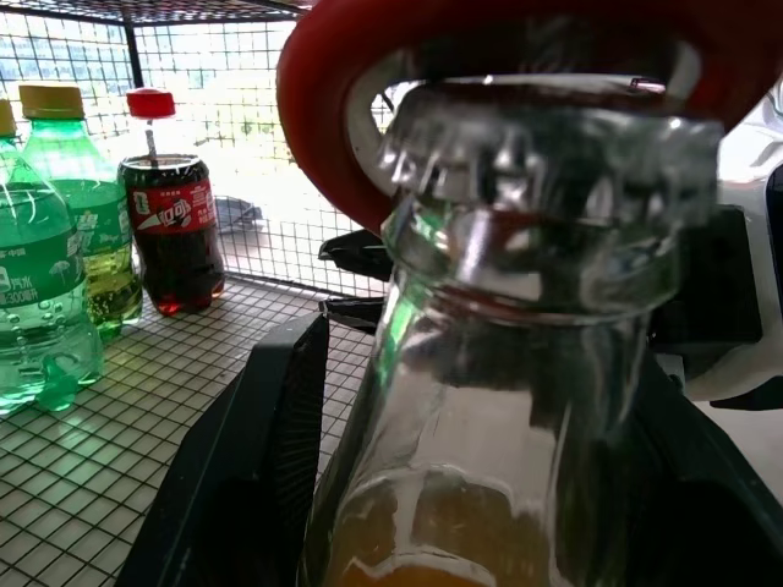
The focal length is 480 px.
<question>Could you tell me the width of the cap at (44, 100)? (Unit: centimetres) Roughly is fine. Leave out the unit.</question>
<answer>2</answer>
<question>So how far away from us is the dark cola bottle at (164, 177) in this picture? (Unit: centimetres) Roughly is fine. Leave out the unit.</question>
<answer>33</answer>
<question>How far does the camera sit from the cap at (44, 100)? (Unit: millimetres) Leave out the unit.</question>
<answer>269</answer>
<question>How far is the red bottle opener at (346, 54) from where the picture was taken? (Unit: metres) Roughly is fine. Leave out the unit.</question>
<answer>0.06</answer>
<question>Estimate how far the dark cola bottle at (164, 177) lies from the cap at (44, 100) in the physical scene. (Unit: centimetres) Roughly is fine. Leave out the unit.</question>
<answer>8</answer>
